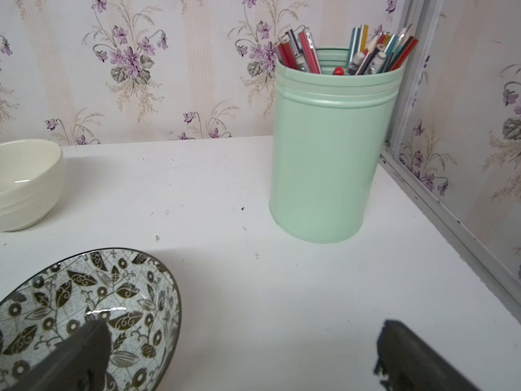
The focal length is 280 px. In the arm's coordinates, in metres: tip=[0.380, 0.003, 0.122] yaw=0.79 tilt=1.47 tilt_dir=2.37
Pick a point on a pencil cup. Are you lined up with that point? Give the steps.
Pencil cup: pixel (332, 111)
Where the gripper would land if lowered straight down: below the image
Gap right in the image ≈ 0.069 m
Gap up in the image ≈ 0.156 m
Image right, in the arm's axes = (cos(yaw), sin(yaw)) = (cos(0.79), sin(0.79)) = (0.704, 0.710)
Image up, in the arm's axes = (-sin(yaw), cos(yaw)) = (-0.710, 0.704)
Move = gap right × image right + gap up × image up = 0.069 × (0.704, 0.710) + 0.156 × (-0.710, 0.704) = (-0.062, 0.159) m
Target = tip + move = (0.380, 0.003) + (-0.062, 0.159) = (0.318, 0.162) m
Distance to move = √((-0.062)² + 0.159²) = 0.171 m
Lined up (within 0.02 m)? 0.171 ≥ 0.02, so no
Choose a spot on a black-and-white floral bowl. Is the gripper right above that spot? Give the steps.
Black-and-white floral bowl: pixel (115, 285)
Where the gripper would land if lowered straight down: below the image
Gap right in the image ≈ -0.097 m
Gap up in the image ≈ 0.085 m
Image right, in the arm's axes = (cos(yaw), sin(yaw)) = (cos(0.79), sin(0.79)) = (0.704, 0.710)
Image up, in the arm's axes = (-sin(yaw), cos(yaw)) = (-0.710, 0.704)
Move = gap right × image right + gap up × image up = -0.097 × (0.704, 0.710) + 0.085 × (-0.710, 0.704) = (-0.129, -0.009) m
Target = tip + move = (0.380, 0.003) + (-0.129, -0.009) = (0.251, -0.006) m
Distance to move = √((-0.129)² + (-0.009)²) = 0.129 m
Lined up (within 0.02 m)? 0.129 ≥ 0.02, so no
